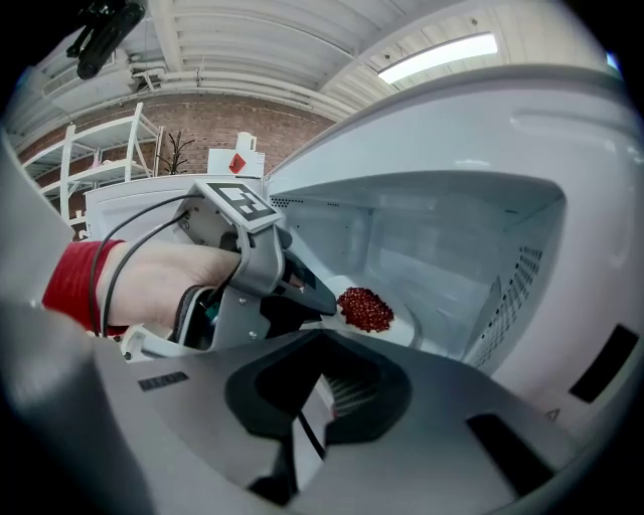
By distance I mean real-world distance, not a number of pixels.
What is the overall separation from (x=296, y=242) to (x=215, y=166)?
52.71 inches

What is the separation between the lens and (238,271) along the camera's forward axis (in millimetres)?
76

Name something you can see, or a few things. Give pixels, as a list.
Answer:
- white plate [397, 325]

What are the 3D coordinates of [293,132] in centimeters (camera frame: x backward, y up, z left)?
(-172.8, 165.6, 34.7)

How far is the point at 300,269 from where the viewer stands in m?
0.137

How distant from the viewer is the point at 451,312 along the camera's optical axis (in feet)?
0.740

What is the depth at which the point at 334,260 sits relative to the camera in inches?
13.80

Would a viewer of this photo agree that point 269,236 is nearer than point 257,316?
No

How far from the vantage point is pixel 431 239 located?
0.250 metres

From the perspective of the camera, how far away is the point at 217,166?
105.0 centimetres

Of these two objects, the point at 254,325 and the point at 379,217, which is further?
the point at 379,217

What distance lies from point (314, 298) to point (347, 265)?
0.246 m

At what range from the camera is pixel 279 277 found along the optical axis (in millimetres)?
94

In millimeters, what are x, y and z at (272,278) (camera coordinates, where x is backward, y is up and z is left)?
(-89, -15, 28)

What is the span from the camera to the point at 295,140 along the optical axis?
178.3cm

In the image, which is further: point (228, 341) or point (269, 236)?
point (269, 236)

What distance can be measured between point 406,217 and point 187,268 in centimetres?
34.7

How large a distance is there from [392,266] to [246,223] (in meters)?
0.329
